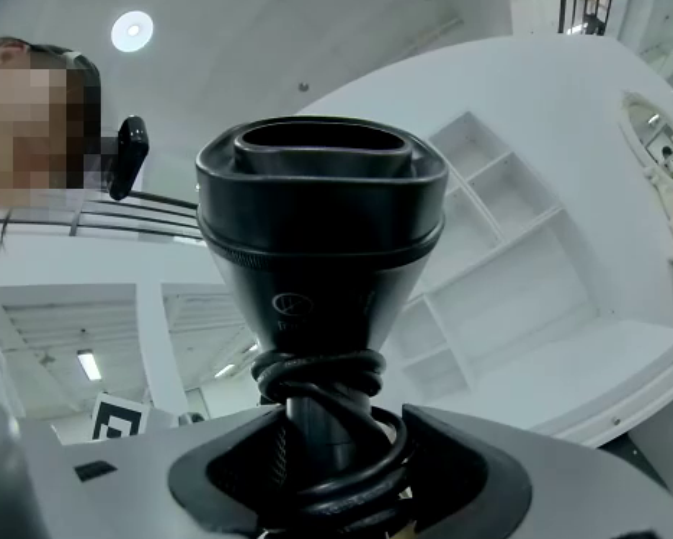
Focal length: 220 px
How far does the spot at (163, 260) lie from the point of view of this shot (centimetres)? 174.8 cm
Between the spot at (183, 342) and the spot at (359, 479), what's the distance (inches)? 147.9 in
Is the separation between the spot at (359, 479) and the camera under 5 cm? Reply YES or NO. NO
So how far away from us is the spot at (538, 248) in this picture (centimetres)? 82.0 cm
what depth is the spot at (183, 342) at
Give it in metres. 2.839 m
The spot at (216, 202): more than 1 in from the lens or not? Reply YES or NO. YES
